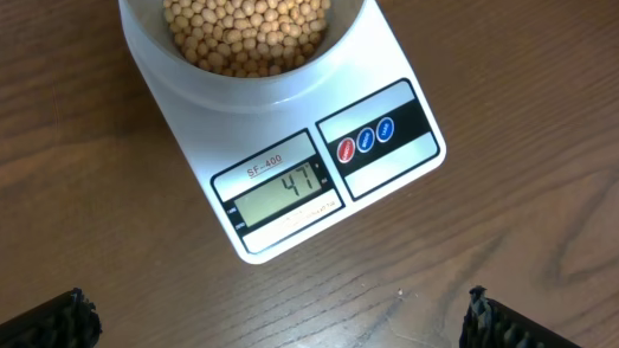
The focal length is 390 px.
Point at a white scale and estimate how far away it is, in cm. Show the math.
Position in the image: (296, 163)
Endpoints: (188, 160), (400, 49)
Span in the image = sqrt((400 - 188)**2 + (160 - 49)**2) = 239 px
Real span ~ 15.0 cm
Distance = focal length * real span / span in the image = 390 * 15.0 / 239 = 24.5 cm
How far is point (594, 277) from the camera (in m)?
0.271
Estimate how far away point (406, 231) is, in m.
0.261
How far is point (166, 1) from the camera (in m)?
0.207
